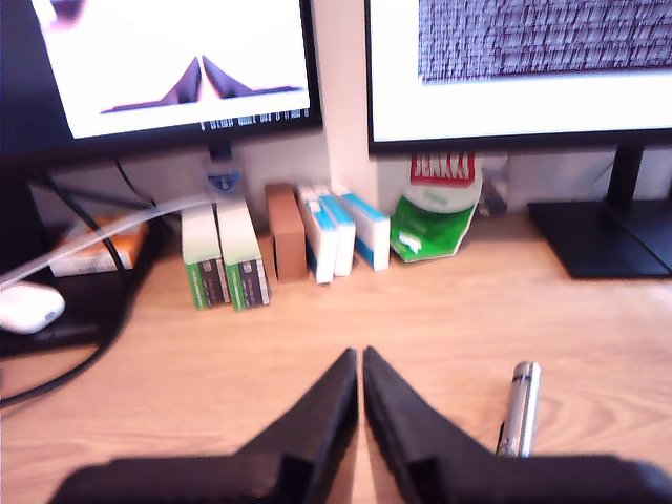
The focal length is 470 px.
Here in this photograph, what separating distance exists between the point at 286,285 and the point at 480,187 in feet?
0.726

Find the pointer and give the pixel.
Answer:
(522,407)

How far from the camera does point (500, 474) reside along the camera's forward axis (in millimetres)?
54

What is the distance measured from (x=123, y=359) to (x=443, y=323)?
0.836 feet

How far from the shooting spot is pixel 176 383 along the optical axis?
1.124 ft

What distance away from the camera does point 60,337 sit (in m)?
0.382

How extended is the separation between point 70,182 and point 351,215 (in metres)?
0.310

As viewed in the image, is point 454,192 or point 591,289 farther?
point 454,192

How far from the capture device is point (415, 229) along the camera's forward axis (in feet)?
1.809

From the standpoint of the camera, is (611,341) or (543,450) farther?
(611,341)

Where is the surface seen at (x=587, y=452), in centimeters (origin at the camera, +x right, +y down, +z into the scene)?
(13.4, 10.7, 26.9)

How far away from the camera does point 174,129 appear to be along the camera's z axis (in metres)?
0.426

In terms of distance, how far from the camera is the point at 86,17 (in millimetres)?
365

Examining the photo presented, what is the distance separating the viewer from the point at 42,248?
495mm

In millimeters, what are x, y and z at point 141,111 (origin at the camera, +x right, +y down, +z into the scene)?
(-177, -129, 409)

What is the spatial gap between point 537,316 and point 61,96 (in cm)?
42.1

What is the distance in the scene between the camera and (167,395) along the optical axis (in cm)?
33.3

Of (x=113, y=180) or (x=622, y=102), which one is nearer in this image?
(x=622, y=102)
